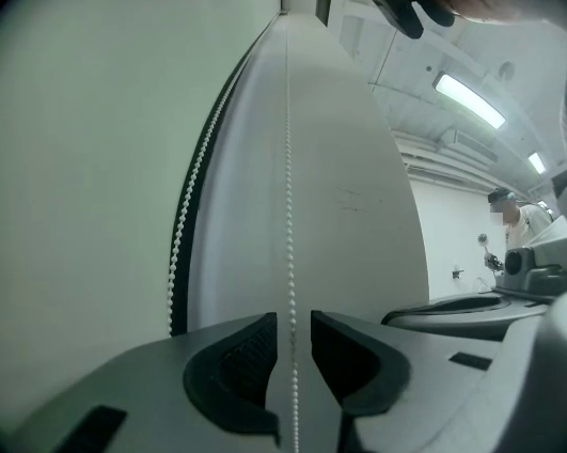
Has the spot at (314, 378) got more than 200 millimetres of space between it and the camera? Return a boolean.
False
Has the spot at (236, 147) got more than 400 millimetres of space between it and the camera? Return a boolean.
False
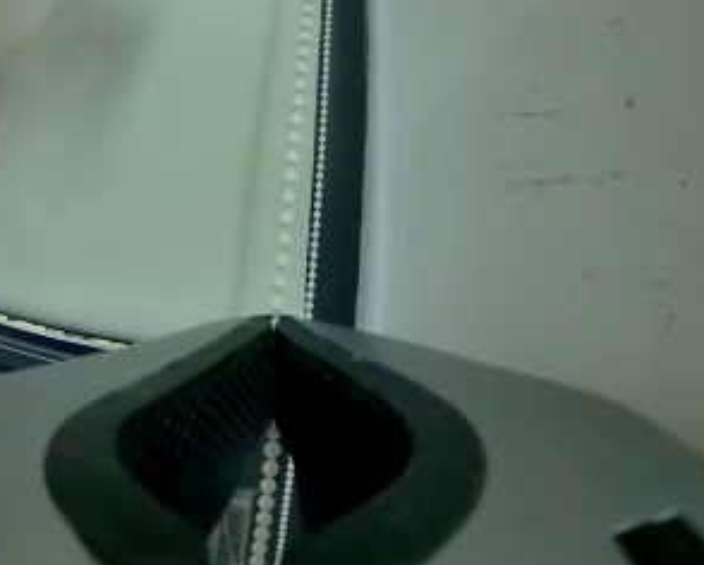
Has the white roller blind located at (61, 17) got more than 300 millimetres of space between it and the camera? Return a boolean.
False
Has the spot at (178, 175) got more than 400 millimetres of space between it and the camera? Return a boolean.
False
